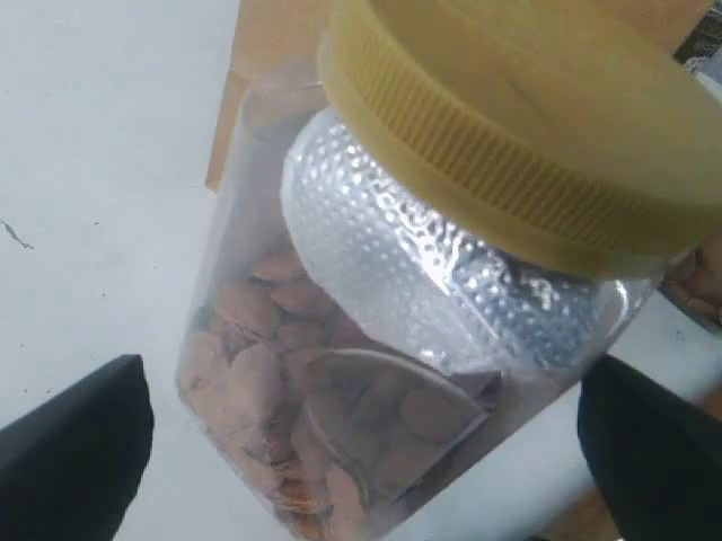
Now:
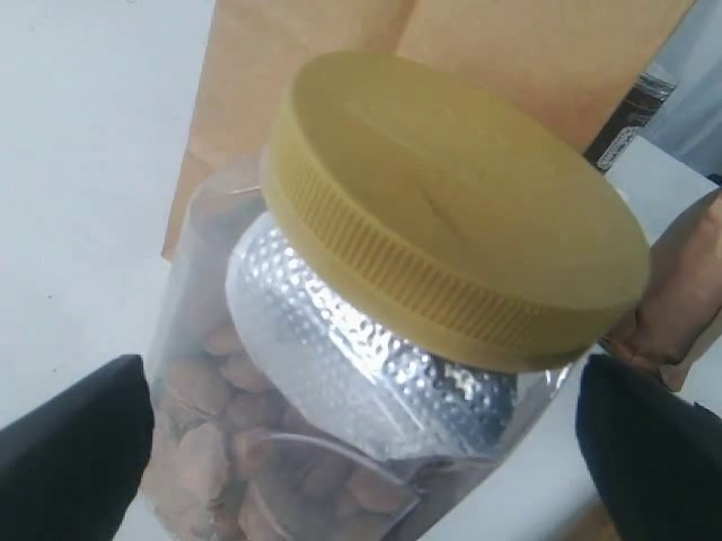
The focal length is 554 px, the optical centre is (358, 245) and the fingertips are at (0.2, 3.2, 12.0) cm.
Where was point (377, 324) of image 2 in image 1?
[448, 224]
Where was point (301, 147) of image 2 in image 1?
[369, 20]
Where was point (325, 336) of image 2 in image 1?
[390, 241]
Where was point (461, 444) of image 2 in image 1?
[537, 357]
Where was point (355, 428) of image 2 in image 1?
[419, 341]
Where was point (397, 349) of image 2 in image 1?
[469, 254]
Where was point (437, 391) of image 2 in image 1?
[512, 300]
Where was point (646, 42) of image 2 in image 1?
out of view
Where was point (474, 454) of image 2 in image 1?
[550, 369]
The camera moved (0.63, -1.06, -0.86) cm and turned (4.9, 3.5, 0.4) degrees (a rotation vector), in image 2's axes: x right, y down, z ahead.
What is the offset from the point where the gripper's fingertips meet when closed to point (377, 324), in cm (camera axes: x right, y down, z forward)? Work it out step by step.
Same point in image 1: (448, 224)
Lens distortion: small
With the camera's turn undone = (448, 224) rotated by (-4.9, -3.5, -0.4) degrees = (414, 271)
Disparity in y = 271 - 324 = -53 px
Pixels from centre = 271 - 245 = 26 px
Depth = (focal length * move down - pixels from centre * move ahead) / disparity = (554 * (-1.06) - 26 * (-0.86)) / (-53) = (-587.24 - (-22.36)) / (-53) = -564.88 / (-53) = 10.7 cm
Right of the camera = (x - centre x) * depth / focal length = (377 - 358) * 10.7 / 554 = 0.4 cm
Down from the camera = (y - centre y) * depth / focal length = (324 - 245) * 10.7 / 554 = 1.5 cm
Offset = (right, down, depth) - fingertips = (0.4, 1.5, 10.7) - (0.2, 3.2, 12.0) = (0.2, -1.7, -1.3) cm
Between the fingers? no
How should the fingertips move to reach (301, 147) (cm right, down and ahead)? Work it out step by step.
Same point in image 1: (369, 20)
Lens distortion: small
With the camera's turn undone = (369, 20) rotated by (-4.9, -3.5, -0.4) degrees = (334, 73)
Disparity in y = 73 - 147 = -74 px
Pixels from centre = 73 - 245 = -172 px
Depth = (focal length * move down - pixels from centre * move ahead) / disparity = (554 * (-1.06) - (-172) * (-0.86)) / (-74) = (-587.24 - 147.92) / (-74) = -735.16 / (-74) = 9.9 cm
Right of the camera = (x - centre x) * depth / focal length = (301 - 358) * 9.9 / 554 = -1.0 cm
Down from the camera = (y - centre y) * depth / focal length = (147 - 245) * 9.9 / 554 = -1.8 cm
Offset = (right, down, depth) - fingertips = (-1.0, -1.8, 9.9) - (0.2, 3.2, 12.0) = (-1.2, -5.0, -2.1) cm
Between the fingers? no
